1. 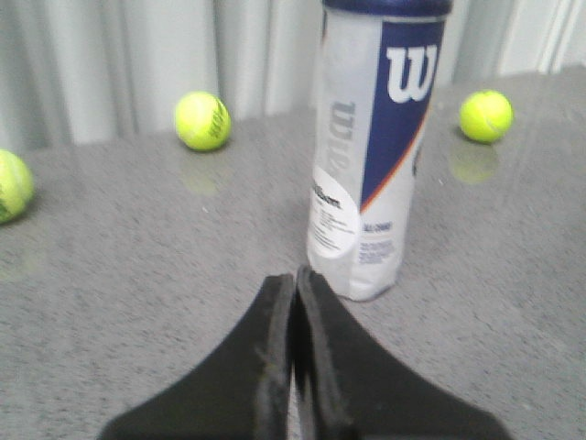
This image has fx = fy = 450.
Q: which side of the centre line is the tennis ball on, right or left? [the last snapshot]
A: left
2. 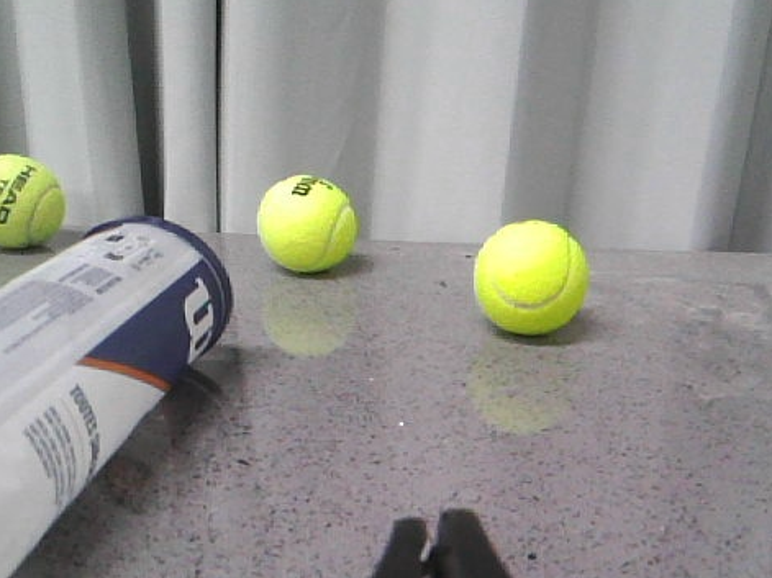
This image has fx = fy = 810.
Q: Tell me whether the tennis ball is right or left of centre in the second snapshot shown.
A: right
